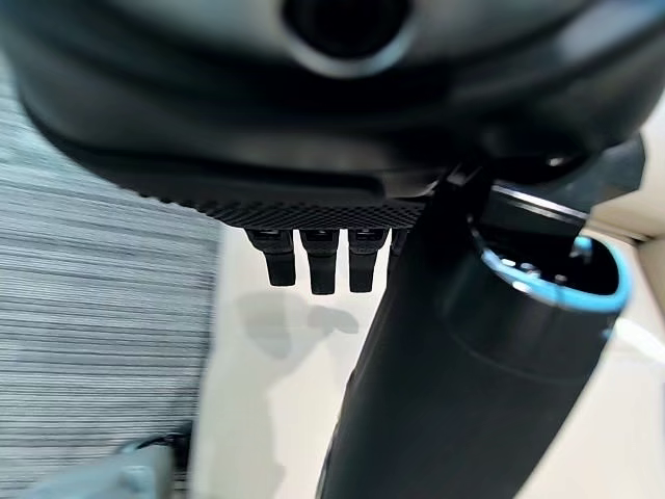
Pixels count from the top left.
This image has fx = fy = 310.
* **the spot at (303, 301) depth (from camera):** 0.260 meters.
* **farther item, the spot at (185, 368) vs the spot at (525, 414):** The spot at (185, 368).
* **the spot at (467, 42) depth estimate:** 0.042 meters.
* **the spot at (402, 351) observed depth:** 0.067 meters.
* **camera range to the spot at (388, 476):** 0.076 meters.
